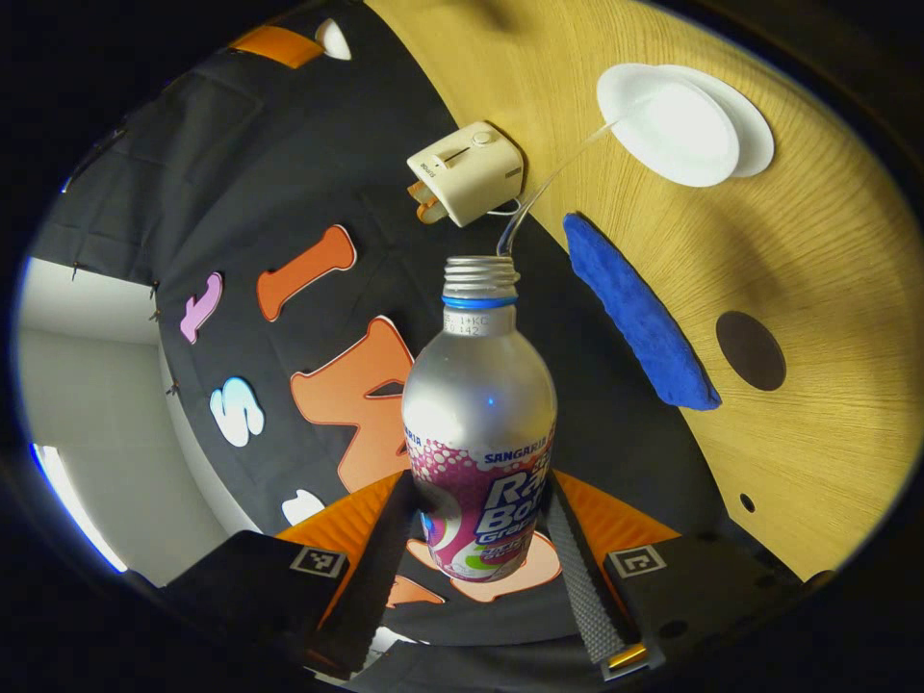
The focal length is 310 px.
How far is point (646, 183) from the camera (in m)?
0.214
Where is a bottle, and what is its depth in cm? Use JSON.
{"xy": [479, 405], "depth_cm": 9.4}
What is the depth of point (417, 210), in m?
0.562
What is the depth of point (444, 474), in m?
0.101
